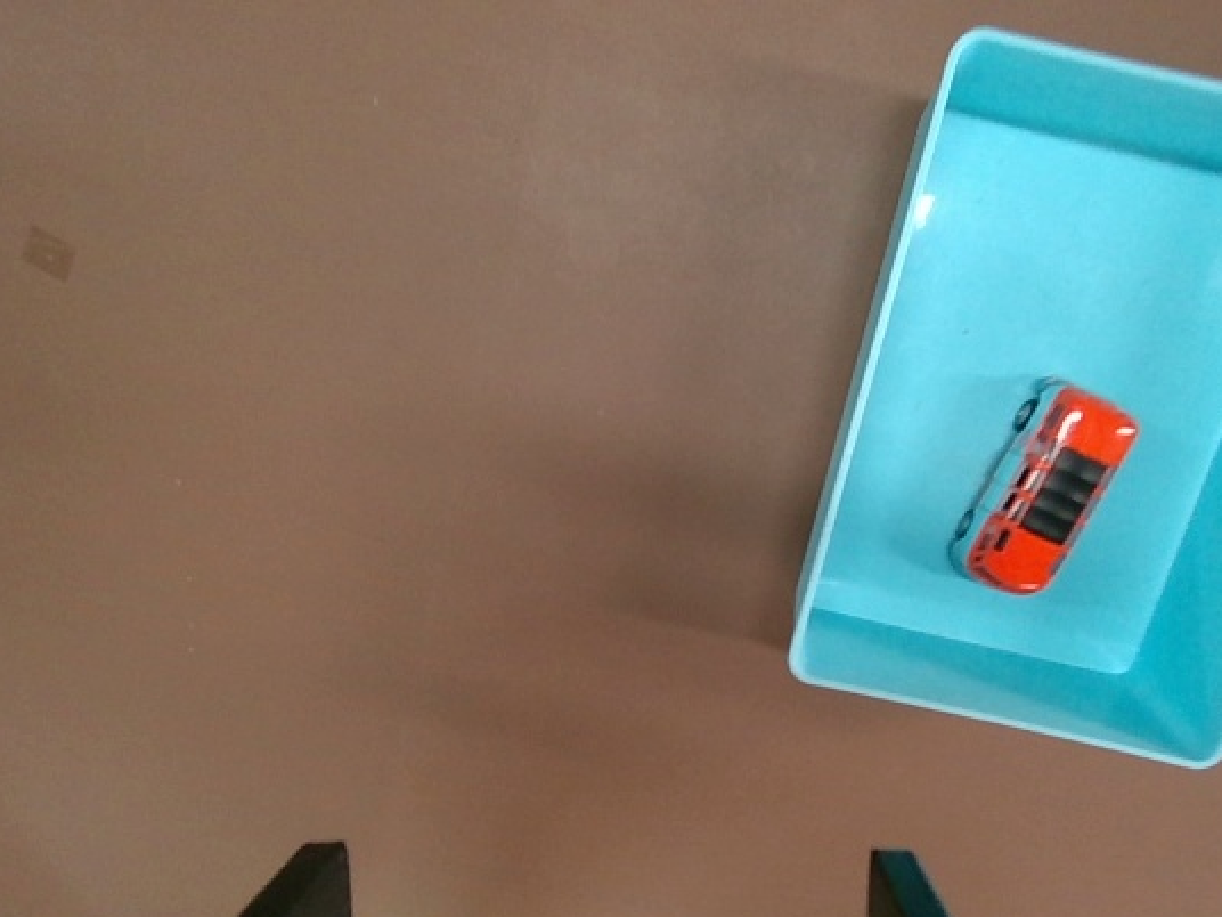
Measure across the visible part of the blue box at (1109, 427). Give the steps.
Real span ≈ 32.1 cm
Endpoints: (1034, 729), (1196, 78)
Span in pixels = √((1196 − 1034)² + (729 − 78)²) = 671 px
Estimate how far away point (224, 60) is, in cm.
49.9
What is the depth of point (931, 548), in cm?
55.2
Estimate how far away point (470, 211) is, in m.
0.513
